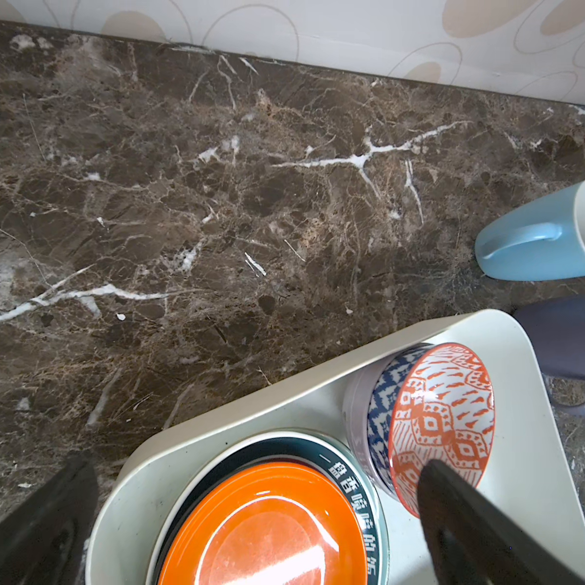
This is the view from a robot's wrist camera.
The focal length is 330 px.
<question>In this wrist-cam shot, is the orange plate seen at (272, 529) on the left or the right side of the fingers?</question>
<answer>right</answer>
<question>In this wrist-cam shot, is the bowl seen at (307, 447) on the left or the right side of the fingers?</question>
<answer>right</answer>
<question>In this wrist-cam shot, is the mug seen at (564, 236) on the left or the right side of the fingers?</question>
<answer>right</answer>
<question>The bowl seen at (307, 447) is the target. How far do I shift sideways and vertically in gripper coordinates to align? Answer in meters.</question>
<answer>0.042 m right, 0.128 m down</answer>
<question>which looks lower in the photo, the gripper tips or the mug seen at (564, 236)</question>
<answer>the gripper tips</answer>
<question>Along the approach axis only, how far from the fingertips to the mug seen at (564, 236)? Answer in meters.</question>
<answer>0.218 m</answer>
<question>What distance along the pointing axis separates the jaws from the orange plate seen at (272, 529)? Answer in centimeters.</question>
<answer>7.5 cm</answer>
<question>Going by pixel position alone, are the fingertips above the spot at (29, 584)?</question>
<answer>yes</answer>
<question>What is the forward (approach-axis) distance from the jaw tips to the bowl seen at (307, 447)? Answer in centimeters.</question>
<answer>11.6 cm</answer>
